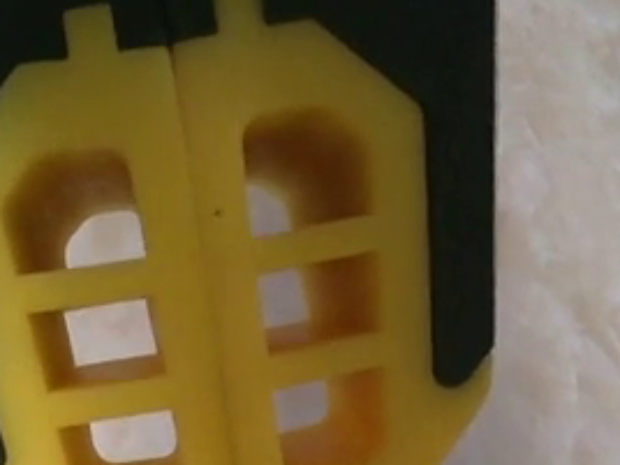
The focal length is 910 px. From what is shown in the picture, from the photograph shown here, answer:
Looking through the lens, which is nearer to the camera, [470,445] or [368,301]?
[368,301]

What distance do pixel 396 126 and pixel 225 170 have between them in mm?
14

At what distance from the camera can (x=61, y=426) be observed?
7.5cm

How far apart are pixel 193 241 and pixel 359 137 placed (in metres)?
0.016

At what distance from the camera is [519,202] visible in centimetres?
50.6

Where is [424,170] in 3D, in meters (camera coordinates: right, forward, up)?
(0.009, 0.077, 0.005)

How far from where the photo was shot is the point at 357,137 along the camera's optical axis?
2.94 inches

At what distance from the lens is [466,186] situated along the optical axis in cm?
7.8

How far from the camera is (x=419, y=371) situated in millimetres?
82

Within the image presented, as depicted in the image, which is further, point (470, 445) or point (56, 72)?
point (470, 445)

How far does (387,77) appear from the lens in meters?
0.074

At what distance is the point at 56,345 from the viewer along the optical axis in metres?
0.078

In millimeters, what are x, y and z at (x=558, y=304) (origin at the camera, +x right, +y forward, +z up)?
(128, 479, -38)

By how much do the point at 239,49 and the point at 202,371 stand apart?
2.6cm

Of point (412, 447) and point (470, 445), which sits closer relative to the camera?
point (412, 447)

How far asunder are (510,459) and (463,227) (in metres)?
0.365

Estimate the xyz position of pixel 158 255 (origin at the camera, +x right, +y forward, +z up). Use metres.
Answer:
(-0.012, 0.073, -0.002)

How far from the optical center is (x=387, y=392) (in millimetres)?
81

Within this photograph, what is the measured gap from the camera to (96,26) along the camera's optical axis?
0.224 ft

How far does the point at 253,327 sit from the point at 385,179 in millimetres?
16
